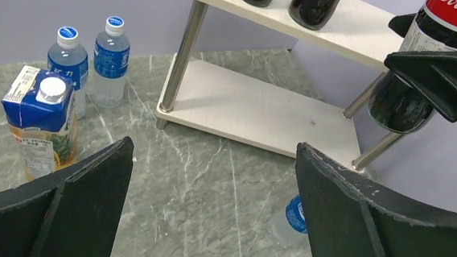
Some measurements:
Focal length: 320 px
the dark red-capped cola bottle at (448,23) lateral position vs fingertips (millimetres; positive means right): 180
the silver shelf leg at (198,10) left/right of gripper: left
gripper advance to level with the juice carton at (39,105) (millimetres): 162
